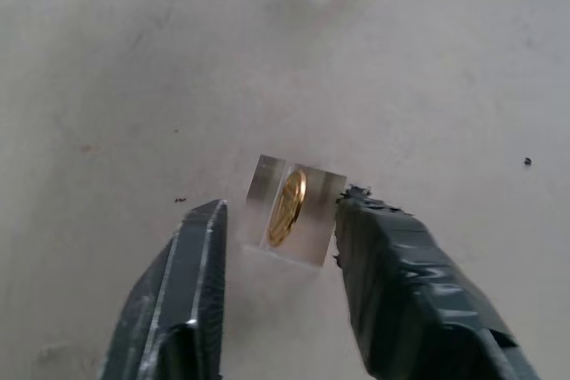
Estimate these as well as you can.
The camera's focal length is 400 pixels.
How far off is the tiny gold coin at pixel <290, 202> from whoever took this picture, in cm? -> Roughly 11.1 cm.
